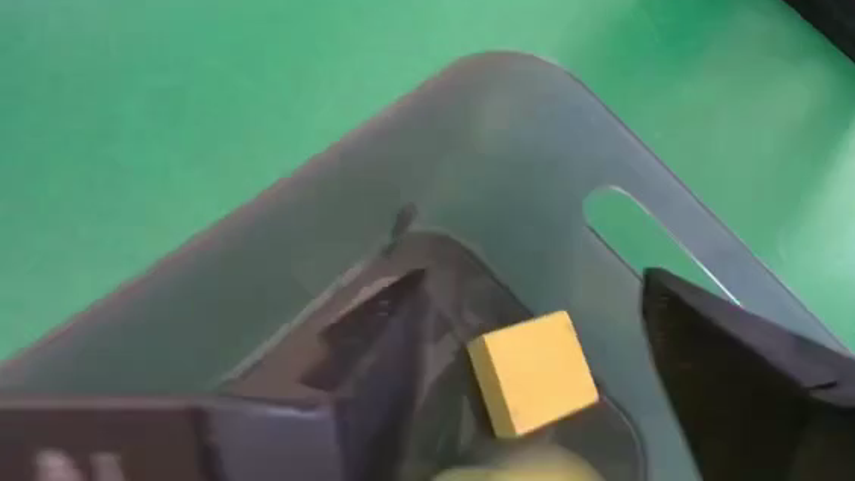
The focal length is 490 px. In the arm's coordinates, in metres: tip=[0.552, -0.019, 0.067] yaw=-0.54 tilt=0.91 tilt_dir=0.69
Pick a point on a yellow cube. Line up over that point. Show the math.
Yellow cube: at (531, 377)
Going straight down, the gripper lands at: (445, 353)
Offset right in the picture ≈ 0.016 m
Offset up in the picture ≈ -0.010 m
Picture right, in the arm's axes = (cos(yaw), sin(yaw)) = (cos(-0.54), sin(-0.54)) = (0.858, -0.514)
Picture up, in the arm's axes = (-sin(yaw), cos(yaw)) = (0.514, 0.858)
Move = offset right * picture right + offset up * picture up = 0.016 * (0.858, -0.514) + (-0.010) * (0.514, 0.858) = (0.009, -0.017) m
Goal = tip + move = (0.552, -0.019) + (0.009, -0.017) = (0.561, -0.036) m
Distance to move = sqrt(0.009^2 + (-0.017)^2) = 0.019 m
Lined up before the move (within 0.02 m)? 0.019 < 0.02, so yes
